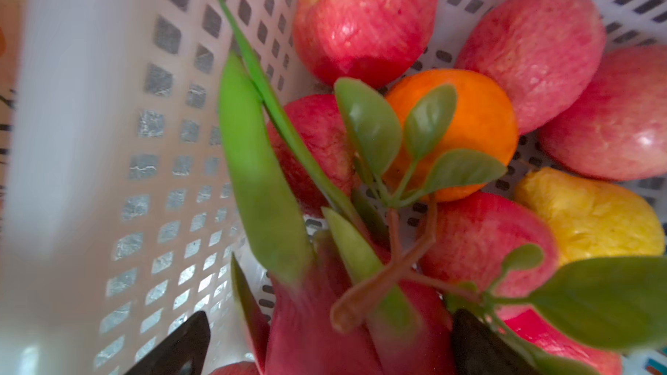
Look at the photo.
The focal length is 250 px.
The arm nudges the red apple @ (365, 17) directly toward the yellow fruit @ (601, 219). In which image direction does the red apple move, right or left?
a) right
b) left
a)
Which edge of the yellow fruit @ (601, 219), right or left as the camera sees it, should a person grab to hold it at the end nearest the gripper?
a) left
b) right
a)
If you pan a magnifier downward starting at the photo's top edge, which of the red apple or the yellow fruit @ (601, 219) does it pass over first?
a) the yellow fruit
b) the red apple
b)
